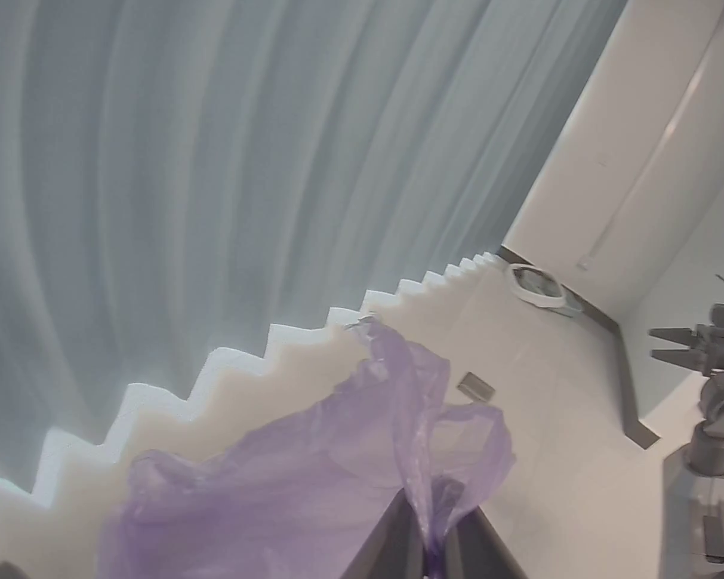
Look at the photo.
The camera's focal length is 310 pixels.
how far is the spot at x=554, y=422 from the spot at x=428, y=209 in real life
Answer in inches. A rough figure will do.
About 34 inches, straight-line.
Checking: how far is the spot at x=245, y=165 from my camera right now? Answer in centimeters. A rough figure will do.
Close to 54 centimeters.
